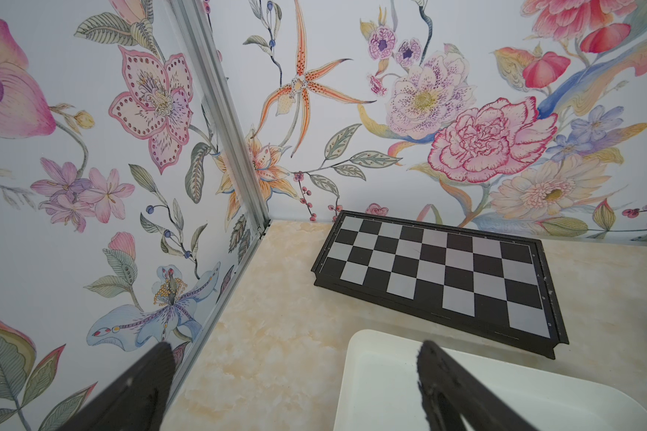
Prompt: what sideways move puts the gripper in line with the chessboard at (469, 280)?
A: 10 in to the right
B: 10 in to the left
Response: A

Prompt: For a student exercise: find the displacement, in the gripper frame, from the fingertips to the white tray at (580, 411).
A: 12 in to the left, 8 in up, 3 in forward
B: 12 in to the left, 8 in down, 3 in forward
C: 12 in to the right, 8 in down, 3 in forward
D: 12 in to the right, 8 in up, 3 in forward
Response: C

Prompt: Where along the depth axis is the chessboard at (469, 280), counting from the camera?
A: 3 in
B: 14 in
C: 7 in
Response: B

